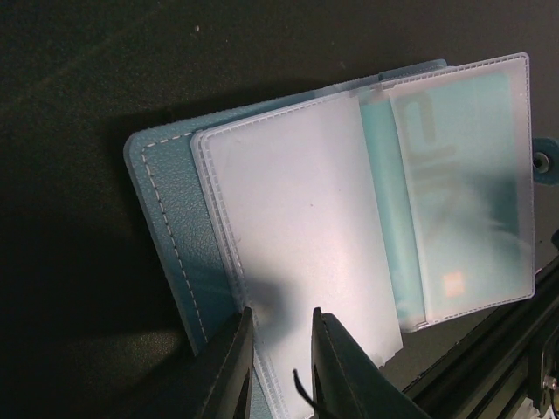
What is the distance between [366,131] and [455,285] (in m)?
0.072

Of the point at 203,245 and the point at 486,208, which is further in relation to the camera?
the point at 486,208

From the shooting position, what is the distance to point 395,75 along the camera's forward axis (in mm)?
131

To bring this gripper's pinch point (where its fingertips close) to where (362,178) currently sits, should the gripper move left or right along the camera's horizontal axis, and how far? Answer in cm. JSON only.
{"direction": "right", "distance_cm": 2.7}

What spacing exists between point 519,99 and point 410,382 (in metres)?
0.138

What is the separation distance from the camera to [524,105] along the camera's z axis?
0.390 feet

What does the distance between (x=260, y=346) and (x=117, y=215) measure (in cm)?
5.4

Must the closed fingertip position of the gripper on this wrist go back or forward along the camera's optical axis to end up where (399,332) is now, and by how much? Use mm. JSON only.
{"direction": "forward", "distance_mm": 39}

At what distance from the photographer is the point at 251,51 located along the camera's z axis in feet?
0.330

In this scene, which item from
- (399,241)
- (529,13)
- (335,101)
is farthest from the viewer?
(529,13)

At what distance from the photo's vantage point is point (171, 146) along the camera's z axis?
81mm

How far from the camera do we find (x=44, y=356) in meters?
0.072

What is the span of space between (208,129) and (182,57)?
0.071ft

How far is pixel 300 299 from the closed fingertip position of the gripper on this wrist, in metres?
0.011

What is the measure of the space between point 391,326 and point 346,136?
0.246 ft

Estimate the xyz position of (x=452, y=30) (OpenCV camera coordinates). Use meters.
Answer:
(0.090, -0.095, 0.177)

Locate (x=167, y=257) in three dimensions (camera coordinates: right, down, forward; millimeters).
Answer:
(-28, 11, 84)

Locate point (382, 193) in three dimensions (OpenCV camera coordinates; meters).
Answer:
(0.036, -0.007, 0.122)

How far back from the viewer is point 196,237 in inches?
3.36

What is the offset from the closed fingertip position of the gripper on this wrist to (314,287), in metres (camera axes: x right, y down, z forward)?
(0.010, -0.010, 0.009)

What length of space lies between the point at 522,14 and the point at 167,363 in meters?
0.306

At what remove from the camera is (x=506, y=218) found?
13.0 centimetres

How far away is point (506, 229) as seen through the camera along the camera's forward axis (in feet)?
0.429

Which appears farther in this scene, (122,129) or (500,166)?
(500,166)

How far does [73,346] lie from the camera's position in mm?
76

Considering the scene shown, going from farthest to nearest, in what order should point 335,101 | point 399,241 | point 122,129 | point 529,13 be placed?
1. point 529,13
2. point 399,241
3. point 335,101
4. point 122,129
